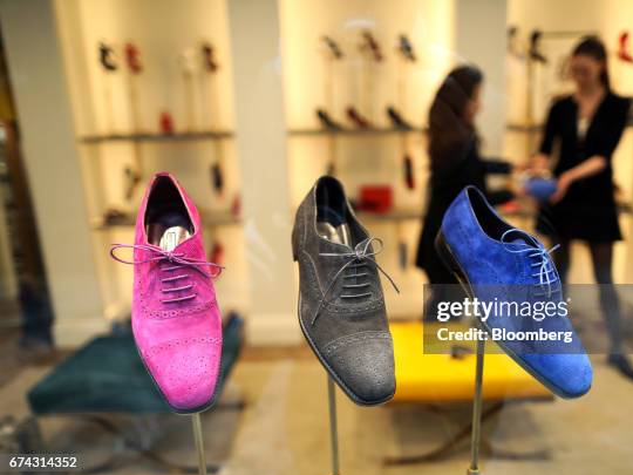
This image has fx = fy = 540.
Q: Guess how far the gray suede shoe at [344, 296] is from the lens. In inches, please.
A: 23.2 in.
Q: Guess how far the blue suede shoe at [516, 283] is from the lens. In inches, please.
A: 23.4 in.
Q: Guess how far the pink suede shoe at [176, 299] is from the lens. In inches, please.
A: 23.5 in.
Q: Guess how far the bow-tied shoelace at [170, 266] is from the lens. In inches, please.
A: 23.6 in.
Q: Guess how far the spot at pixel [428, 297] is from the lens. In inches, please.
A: 24.8 in.
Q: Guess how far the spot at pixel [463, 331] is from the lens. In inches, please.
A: 24.7 in.
